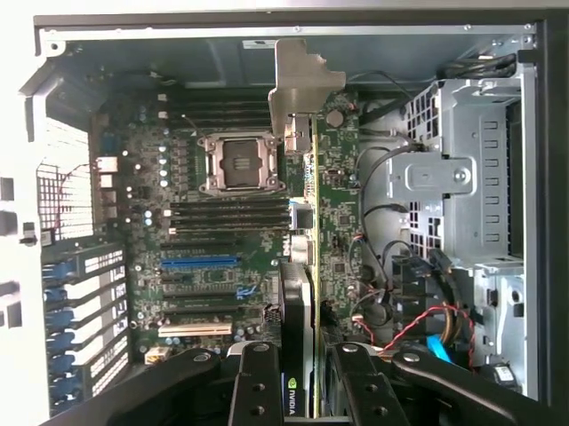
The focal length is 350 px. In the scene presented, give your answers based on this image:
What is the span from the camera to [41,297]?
271mm

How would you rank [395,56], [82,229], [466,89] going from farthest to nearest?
[82,229], [395,56], [466,89]

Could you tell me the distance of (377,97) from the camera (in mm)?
436

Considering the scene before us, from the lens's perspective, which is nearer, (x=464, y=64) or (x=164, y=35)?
(x=164, y=35)

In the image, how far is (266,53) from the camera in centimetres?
33.0

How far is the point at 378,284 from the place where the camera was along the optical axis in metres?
0.435

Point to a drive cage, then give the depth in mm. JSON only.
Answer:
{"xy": [458, 186], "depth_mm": 351}

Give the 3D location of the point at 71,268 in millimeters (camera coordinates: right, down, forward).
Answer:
(-190, 46, 311)

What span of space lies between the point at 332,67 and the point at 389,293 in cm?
25.7

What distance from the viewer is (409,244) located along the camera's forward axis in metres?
0.440

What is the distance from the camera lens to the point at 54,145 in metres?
0.310

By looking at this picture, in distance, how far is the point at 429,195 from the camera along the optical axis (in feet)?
1.151

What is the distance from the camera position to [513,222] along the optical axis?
0.352 m

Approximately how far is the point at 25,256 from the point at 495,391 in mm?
314

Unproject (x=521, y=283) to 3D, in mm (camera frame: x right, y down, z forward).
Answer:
(209, 59, 304)

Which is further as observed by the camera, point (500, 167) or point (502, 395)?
point (500, 167)

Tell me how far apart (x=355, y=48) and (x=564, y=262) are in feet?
0.833

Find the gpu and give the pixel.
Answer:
[308, 258]

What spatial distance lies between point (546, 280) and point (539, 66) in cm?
17.7
